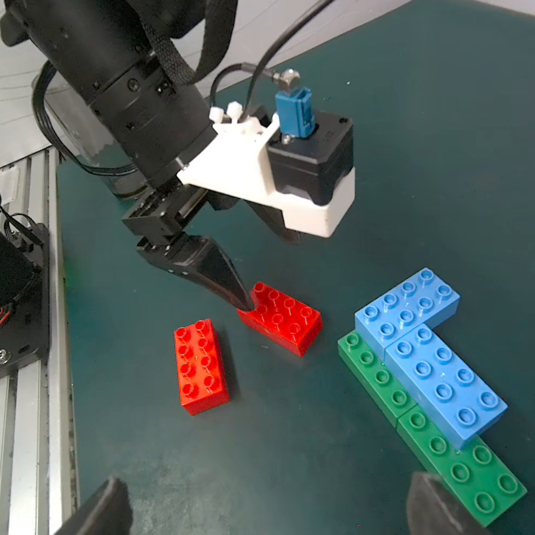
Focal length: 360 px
Q1. If a caption for this image read 'the blue brick at (458, 401) is on the left, the green building block at (368, 369) is on the right', would the caption contain an error?
A1. Yes

Q2. If the gripper must move toward the green building block at (368, 369), should it shift right or left in this view?
A2. Right

Q3. Once the picture is rotated 180 degrees, which would have the larger top-origin y pixel value, the green building block at (368, 369) or the green brick at (480, 480)?
A3. The green building block

Q4. Rejecting the object shown higher in the frame, which of the green building block at (368, 369) or the green brick at (480, 480) would be chosen?
A4. The green brick

